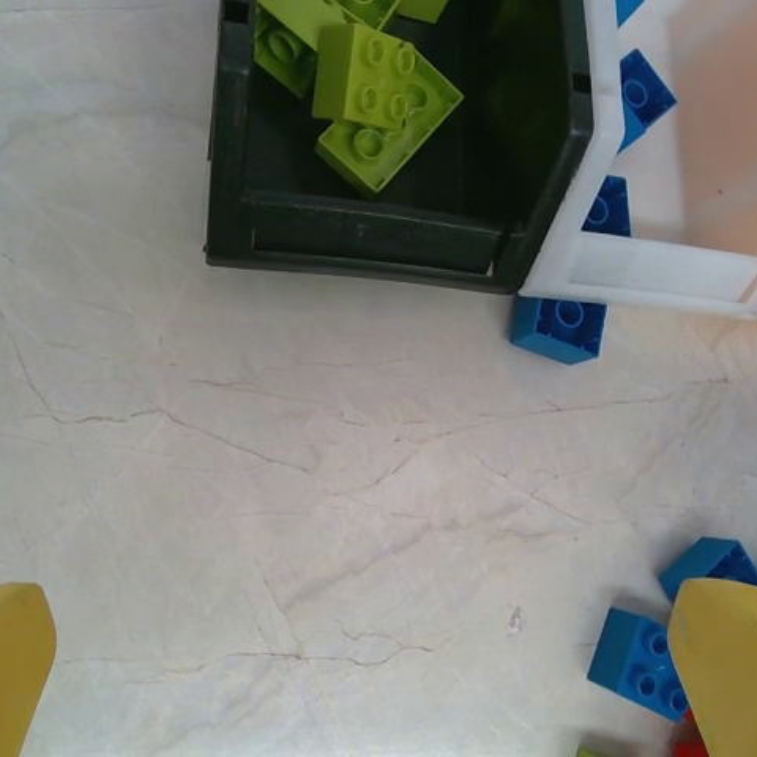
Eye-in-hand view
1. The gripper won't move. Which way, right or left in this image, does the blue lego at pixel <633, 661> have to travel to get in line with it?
Left.
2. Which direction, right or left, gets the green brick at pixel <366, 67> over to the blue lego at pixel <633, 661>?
Right.
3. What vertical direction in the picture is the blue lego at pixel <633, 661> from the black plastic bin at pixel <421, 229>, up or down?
Down.
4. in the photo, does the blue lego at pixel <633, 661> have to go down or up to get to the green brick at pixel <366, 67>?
Up.
